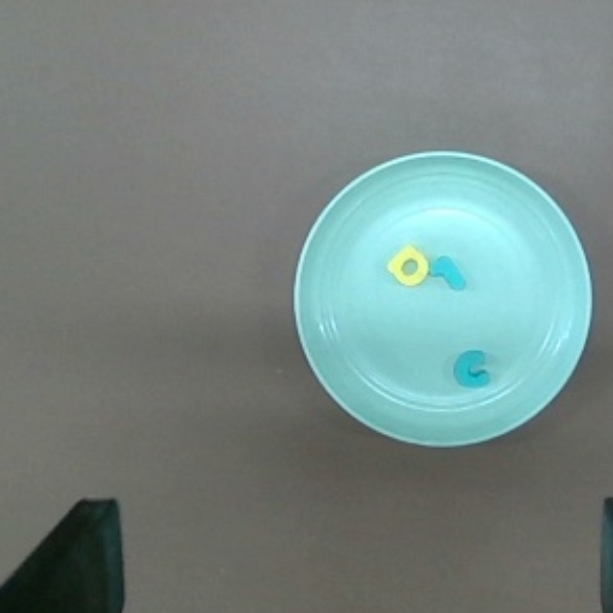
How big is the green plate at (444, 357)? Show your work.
True size ≈ 19.6 cm
Edges: (311, 365), (573, 233)
Size in the image = √((573 - 311)² + (365 - 233)²) = 293 px
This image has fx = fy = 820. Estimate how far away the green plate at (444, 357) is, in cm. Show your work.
Depth = focal length × true size / size in the image = 820 × 19.6 / 293 = 54.9 cm
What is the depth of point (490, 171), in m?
0.542
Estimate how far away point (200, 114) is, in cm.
56.6
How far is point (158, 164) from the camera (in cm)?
56.8
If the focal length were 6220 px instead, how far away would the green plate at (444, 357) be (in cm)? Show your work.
Depth = focal length × true size / size in the image = 6220 × 19.6 / 293 = 416.1 cm
